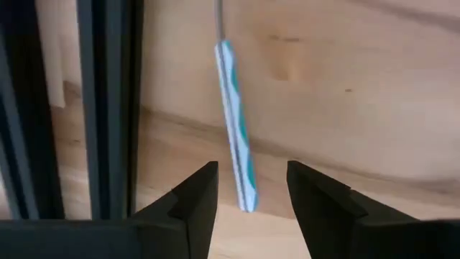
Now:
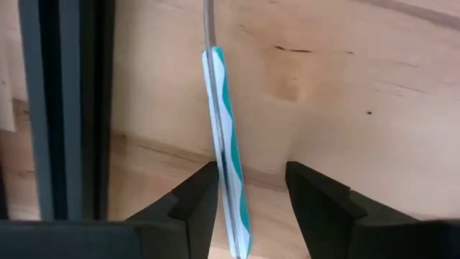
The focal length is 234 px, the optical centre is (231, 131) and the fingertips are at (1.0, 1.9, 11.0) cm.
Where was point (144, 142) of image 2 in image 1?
[167, 116]
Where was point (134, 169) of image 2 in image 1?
[159, 139]
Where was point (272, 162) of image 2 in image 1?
[273, 132]
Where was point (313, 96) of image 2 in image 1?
[303, 77]
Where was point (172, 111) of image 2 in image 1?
[190, 91]
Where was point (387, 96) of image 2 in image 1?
[363, 77]
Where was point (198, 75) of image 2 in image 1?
[210, 62]
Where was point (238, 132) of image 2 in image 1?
[245, 107]
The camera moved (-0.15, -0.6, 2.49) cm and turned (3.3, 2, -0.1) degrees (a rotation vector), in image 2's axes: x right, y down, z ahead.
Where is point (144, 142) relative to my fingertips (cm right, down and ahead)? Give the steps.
Same point in image 1: (167, 116)
Lens distortion: small
Without the rotation = (167, 116) rotated by (-3.3, -2, 0.1) degrees = (158, 129)
Disparity in x = 158 - 144 = 14 px
Pixels from centre = 158 - 231 = -73 px
Depth = (focal length × move right - pixels from centre × move ahead) / disparity = (234 × (-0.15) - (-73) × 2.49) / 14 = (-35.1 - (-181.77)) / 14 = 146.67 / 14 = 10.5 cm
Right of the camera = (x - centre x) × depth / focal length = (144 - 231) × 10.5 / 234 = -3.9 cm
Down from the camera = (y - centre y) × depth / focal length = (142 - 131) × 10.5 / 234 = 0.5 cm
Offset = (right, down, depth) - fingertips = (-3.9, 0.5, 10.5) - (1.0, 1.9, 11.0) = (-4.9, -1.4, -0.5) cm
Between the fingers? maybe
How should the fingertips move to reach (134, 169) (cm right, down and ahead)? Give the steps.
Same point in image 1: (159, 139)
Lens distortion: small
Without the rotation = (159, 139) rotated by (-3.3, -2, 0.1) degrees = (150, 153)
Disparity in x = 150 - 134 = 16 px
Pixels from centre = 150 - 231 = -81 px
Depth = (focal length × move right - pixels from centre × move ahead) / disparity = (234 × (-0.15) - (-81) × 2.49) / 16 = (-35.1 - (-201.69)) / 16 = 166.59 / 16 = 10.4 cm
Right of the camera = (x - centre x) × depth / focal length = (134 - 231) × 10.4 / 234 = -4.3 cm
Down from the camera = (y - centre y) × depth / focal length = (169 - 131) × 10.4 / 234 = 1.7 cm
Offset = (right, down, depth) - fingertips = (-4.3, 1.7, 10.4) - (1.0, 1.9, 11.0) = (-5.3, -0.2, -0.6) cm
Between the fingers? no
